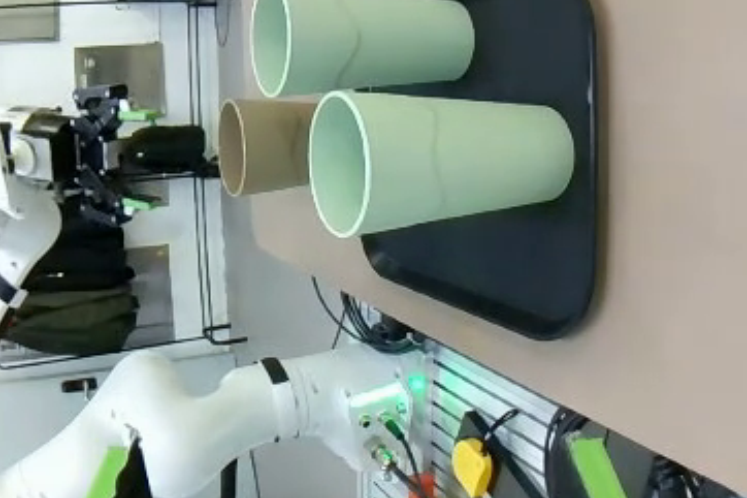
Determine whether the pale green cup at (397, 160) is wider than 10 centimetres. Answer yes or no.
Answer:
No.
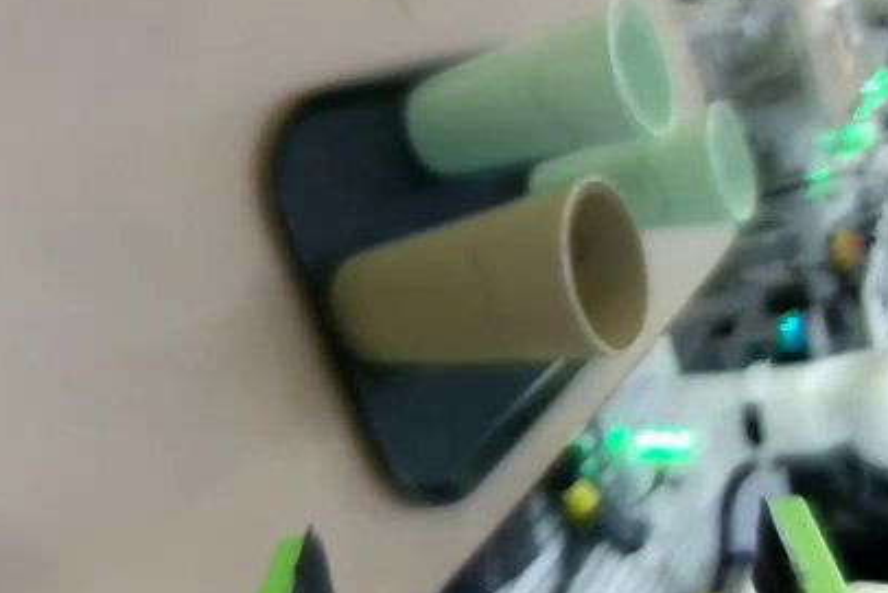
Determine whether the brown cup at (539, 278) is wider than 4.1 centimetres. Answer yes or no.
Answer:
Yes.
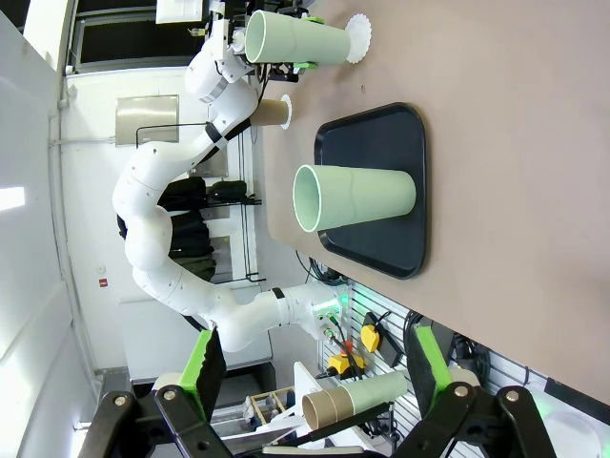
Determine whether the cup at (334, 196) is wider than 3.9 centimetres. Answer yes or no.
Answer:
Yes.
